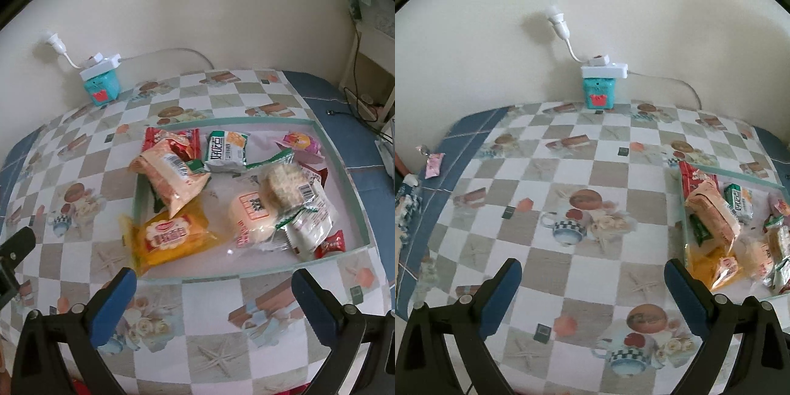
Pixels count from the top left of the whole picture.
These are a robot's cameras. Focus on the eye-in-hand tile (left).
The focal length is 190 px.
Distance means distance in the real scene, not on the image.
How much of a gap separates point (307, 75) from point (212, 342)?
713 millimetres

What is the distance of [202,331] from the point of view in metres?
0.17

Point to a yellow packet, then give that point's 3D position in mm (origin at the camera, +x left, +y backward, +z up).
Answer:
(170, 237), at (27, -175, -38)

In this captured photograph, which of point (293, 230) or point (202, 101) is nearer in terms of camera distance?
point (293, 230)

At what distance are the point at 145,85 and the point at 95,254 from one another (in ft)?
1.51

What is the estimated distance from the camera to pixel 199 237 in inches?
7.32

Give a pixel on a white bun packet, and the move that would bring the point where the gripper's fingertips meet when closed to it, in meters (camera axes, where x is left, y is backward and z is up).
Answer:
(248,216), offset (-0.040, -0.055, 0.029)

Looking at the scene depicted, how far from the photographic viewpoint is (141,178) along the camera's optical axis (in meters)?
0.26

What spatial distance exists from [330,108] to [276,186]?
368 mm

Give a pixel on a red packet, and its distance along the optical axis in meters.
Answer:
[176, 138], 0.260 meters

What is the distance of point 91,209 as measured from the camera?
0.889ft

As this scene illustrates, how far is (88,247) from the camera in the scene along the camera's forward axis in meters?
0.24

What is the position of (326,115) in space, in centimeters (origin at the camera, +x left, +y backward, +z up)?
(-29.2, -32.7, 20.0)

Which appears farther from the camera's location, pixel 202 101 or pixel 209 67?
pixel 209 67

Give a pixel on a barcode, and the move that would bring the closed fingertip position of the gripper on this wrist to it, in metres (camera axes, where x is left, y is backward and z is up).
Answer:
(176, 165), offset (0.034, -0.075, 0.082)

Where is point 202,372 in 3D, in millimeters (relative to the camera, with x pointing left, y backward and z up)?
(-1, -140, -193)

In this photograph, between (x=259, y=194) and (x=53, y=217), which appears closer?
(x=259, y=194)

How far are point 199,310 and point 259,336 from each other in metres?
0.08

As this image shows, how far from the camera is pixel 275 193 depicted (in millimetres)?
176

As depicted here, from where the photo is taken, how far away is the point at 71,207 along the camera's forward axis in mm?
280

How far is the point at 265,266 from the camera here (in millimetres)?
198
